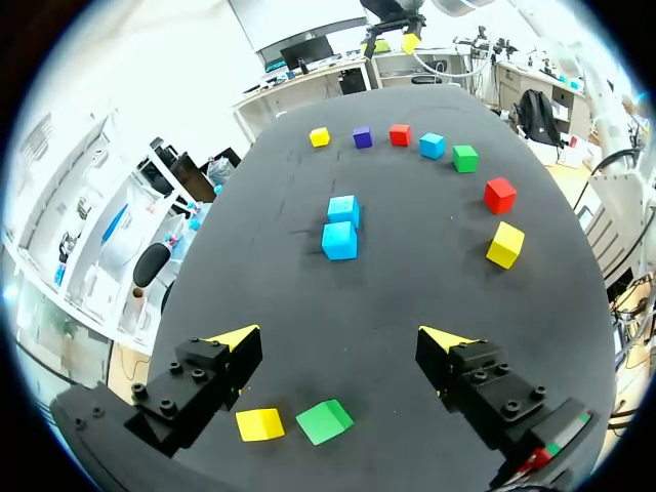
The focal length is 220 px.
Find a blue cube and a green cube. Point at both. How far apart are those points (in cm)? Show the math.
Blue cube: pixel (340, 238), depth ≈ 22.1 cm
Green cube: pixel (465, 158), depth ≈ 24.2 cm
Difference across the image ≈ 21.0 cm
Depth difference = 24.2 − 22.1 = 2.1 cm
Straight-line distance = √(difference across the image² + depth difference²) = √(21.0² + 2.1²) = 21.1 cm
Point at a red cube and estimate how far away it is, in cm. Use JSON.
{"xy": [499, 195], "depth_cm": 18.9}
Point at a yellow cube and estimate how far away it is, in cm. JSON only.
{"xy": [504, 250], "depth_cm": 16.1}
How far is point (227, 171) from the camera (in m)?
1.760
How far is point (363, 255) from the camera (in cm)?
23.6
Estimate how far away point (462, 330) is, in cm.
15.8
